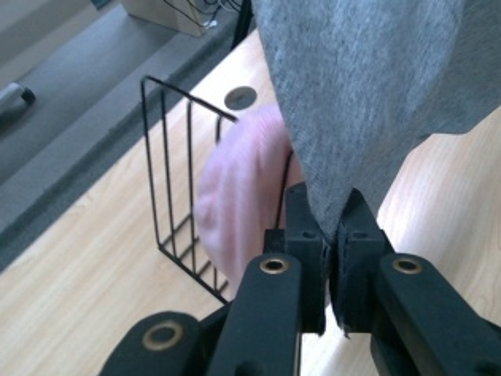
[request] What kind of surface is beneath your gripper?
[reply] A light wood-look tabletop
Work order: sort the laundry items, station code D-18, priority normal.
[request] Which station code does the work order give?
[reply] D-18
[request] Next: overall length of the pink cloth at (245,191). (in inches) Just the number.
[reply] 5
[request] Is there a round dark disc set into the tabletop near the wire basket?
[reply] Yes, there is a round dark disc in the tabletop by the basket.
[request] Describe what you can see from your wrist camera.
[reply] My dark gripper is closed on a piece of grey fabric above a light wood-look table. Beyond it is a black wire basket with something soft and pink in it. A grey ledge and some cables are visible past the edge of the table.
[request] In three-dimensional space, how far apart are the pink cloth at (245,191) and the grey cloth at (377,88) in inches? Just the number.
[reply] 5
